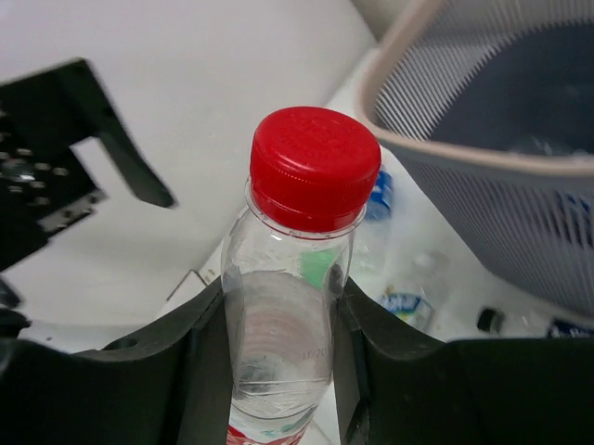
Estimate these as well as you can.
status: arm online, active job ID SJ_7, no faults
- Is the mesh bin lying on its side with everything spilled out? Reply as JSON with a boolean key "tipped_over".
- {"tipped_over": false}
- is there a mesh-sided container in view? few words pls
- Yes, on the right.
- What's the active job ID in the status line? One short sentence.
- The active job ID is SJ_7.
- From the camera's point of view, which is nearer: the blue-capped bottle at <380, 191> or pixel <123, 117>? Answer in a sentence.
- The blue-capped bottle at <380, 191> is nearer the lens.
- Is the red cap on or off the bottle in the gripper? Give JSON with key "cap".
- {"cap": "on"}
